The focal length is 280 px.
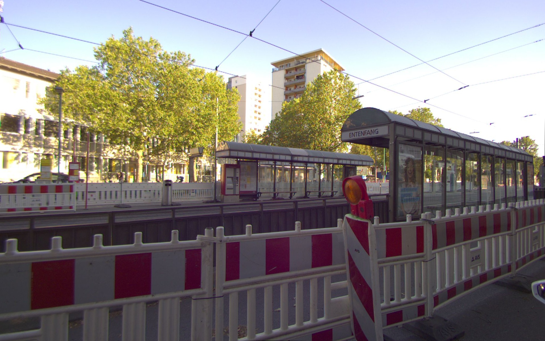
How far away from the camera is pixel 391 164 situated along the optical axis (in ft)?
22.0

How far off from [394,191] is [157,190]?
10766 millimetres

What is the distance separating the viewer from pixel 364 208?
6.11 metres

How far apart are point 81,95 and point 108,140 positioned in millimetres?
7873

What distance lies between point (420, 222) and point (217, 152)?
9.92 metres

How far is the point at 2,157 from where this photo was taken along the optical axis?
2918cm

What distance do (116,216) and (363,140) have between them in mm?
8612

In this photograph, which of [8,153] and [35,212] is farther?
[8,153]

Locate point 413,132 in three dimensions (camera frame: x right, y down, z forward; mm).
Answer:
(3625, -991, 7289)

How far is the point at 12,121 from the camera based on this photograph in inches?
1240

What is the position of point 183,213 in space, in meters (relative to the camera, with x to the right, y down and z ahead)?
(-3.48, 1.49, 10.65)

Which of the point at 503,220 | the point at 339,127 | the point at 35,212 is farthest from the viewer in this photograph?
the point at 339,127

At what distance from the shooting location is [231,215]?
9989 mm

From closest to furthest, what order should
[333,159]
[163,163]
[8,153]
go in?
[333,159] < [8,153] < [163,163]

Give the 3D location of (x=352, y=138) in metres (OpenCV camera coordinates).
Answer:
(2.33, -0.98, 8.37)

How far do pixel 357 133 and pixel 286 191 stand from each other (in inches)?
434

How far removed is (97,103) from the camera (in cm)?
2738

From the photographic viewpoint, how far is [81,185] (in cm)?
1161

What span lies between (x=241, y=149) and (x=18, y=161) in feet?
100

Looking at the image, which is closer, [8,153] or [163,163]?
[8,153]

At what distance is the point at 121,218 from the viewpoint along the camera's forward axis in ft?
30.3

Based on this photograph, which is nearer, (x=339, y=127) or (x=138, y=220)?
(x=339, y=127)

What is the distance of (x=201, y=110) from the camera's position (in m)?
33.6
